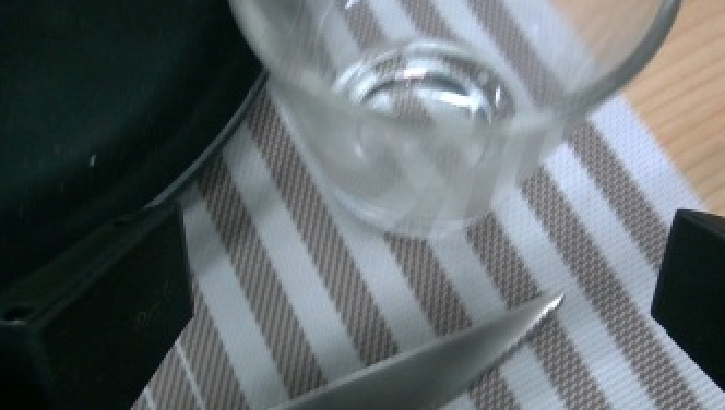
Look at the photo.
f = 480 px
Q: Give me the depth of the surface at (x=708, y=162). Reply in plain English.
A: The surface at (x=708, y=162) has a depth from the camera of 15.0 cm.
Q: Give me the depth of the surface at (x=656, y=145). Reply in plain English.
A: The surface at (x=656, y=145) has a depth from the camera of 15.2 cm.
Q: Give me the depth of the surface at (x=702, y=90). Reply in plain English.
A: The surface at (x=702, y=90) has a depth from the camera of 15.8 cm.
